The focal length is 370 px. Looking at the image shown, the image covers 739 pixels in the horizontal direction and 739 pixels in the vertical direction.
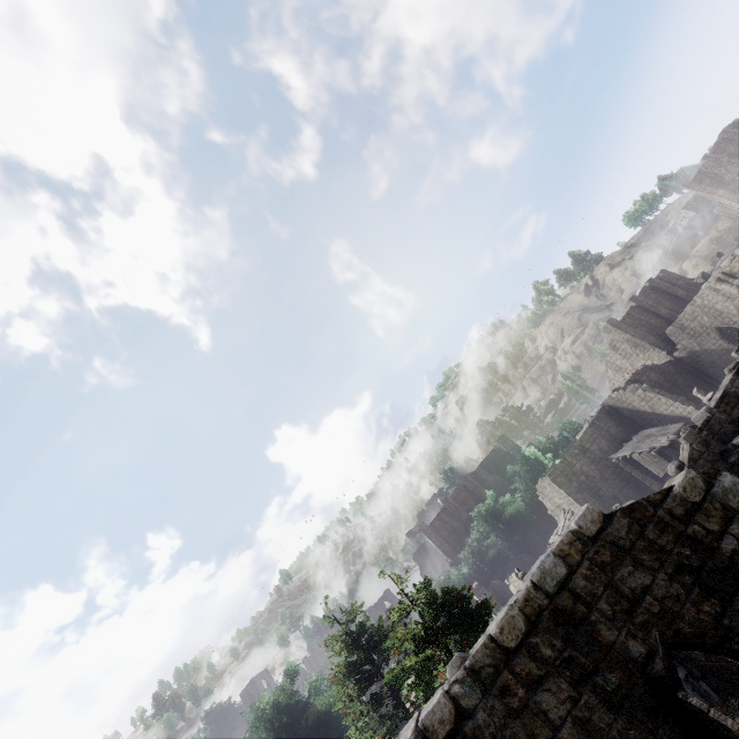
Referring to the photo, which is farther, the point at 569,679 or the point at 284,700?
the point at 284,700

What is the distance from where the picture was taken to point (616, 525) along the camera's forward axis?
680cm

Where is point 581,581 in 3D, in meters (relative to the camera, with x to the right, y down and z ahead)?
(3.68, 3.68, 6.41)

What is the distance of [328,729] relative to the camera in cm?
2995

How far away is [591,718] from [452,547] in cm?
5013

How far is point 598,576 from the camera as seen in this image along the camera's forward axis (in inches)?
253

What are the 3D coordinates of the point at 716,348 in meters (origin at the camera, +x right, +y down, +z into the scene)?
(32.19, -1.98, 34.28)

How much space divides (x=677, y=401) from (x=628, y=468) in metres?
6.82

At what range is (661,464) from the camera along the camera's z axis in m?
32.7

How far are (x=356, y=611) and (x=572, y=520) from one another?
18526 mm

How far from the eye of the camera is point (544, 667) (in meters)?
5.87

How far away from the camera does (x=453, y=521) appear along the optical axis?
5241cm

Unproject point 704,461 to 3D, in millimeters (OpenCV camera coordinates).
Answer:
(11759, 3218, 12953)

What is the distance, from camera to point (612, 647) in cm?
590

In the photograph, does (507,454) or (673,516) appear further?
(507,454)

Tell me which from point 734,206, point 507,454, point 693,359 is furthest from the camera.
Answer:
point 734,206

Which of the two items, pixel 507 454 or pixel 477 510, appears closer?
pixel 477 510

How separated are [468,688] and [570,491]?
98.6 feet

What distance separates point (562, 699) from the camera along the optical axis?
565 centimetres

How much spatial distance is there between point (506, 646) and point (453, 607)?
7.71 metres

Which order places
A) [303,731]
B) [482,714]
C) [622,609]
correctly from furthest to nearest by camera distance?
[303,731] > [622,609] > [482,714]

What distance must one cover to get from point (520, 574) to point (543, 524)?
3200cm

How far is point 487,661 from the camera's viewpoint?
6008 millimetres
